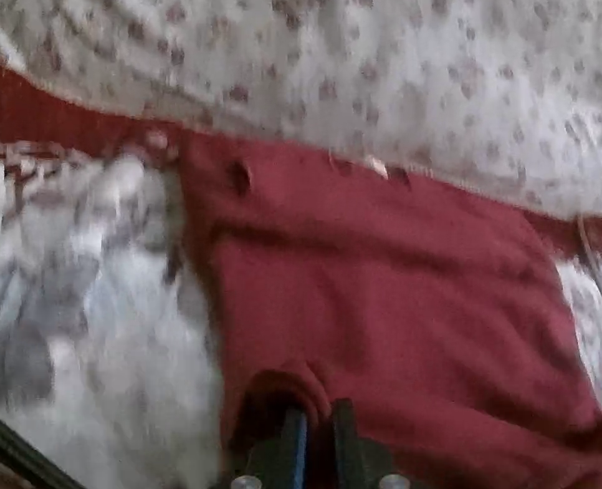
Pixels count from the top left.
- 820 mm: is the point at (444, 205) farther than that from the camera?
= nope
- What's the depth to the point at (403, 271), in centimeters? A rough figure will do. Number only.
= 31
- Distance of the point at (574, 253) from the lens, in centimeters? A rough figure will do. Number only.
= 52
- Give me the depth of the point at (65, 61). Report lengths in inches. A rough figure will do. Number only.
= 16
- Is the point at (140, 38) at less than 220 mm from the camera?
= nope
